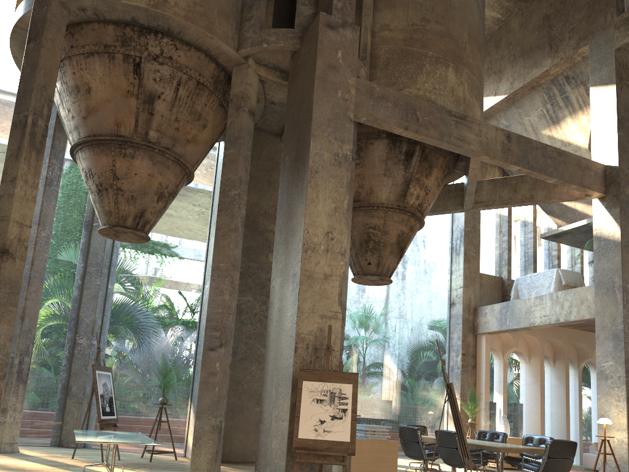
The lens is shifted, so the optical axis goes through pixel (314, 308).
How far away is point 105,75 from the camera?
26.1 ft

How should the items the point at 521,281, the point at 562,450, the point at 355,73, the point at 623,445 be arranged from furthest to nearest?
the point at 521,281 → the point at 623,445 → the point at 562,450 → the point at 355,73

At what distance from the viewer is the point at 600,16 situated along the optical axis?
1160cm

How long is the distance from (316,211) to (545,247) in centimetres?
5187

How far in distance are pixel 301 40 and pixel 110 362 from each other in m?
35.9

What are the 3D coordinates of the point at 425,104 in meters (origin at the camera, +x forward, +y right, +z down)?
(9.17, 1.89, -3.47)

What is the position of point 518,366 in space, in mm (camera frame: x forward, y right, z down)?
(56917, 21535, 6066)

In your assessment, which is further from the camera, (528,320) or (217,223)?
(528,320)

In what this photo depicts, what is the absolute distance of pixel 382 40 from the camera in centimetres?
945

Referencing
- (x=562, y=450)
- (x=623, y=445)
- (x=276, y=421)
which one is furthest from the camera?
(x=623, y=445)

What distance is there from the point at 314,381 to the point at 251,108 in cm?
470

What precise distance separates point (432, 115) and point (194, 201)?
135 ft

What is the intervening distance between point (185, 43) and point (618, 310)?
8.95m

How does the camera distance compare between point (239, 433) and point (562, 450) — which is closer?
point (562, 450)

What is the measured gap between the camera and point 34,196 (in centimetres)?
704

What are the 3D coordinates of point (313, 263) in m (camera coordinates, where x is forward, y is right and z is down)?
(6.89, -0.01, -0.58)

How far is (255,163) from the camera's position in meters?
10.6

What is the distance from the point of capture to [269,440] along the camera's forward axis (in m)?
6.96

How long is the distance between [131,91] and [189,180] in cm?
188

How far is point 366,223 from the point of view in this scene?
33.5ft

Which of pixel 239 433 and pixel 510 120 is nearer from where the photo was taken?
pixel 239 433

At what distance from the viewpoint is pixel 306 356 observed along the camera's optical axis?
667 centimetres

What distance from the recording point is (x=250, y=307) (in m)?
10.2
